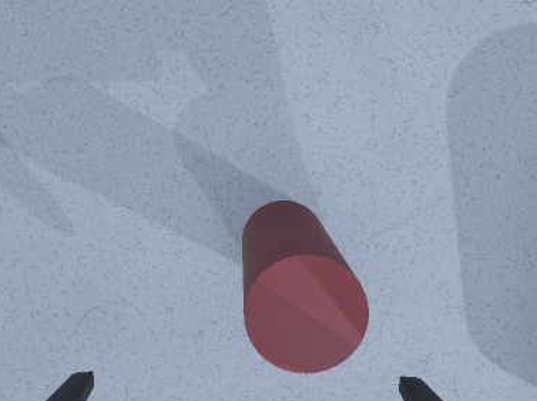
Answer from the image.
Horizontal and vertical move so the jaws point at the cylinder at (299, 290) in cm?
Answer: 1.4 centimetres to the right and 3.4 centimetres up
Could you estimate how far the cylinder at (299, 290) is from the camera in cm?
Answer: 13.4 centimetres
